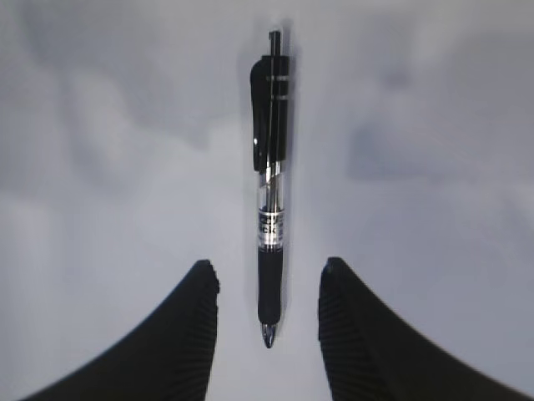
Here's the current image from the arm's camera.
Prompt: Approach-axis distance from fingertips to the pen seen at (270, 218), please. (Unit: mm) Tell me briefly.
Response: 62 mm more.

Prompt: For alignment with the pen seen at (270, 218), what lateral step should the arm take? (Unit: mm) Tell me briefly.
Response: Should be 4 mm right.

